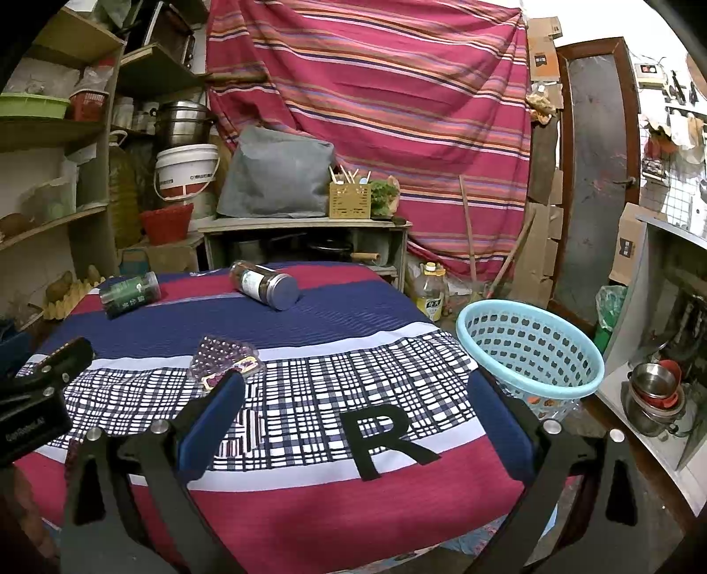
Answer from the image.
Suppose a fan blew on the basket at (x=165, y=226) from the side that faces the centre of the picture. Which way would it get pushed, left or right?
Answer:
left
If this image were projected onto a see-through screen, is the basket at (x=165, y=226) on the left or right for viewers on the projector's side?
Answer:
left
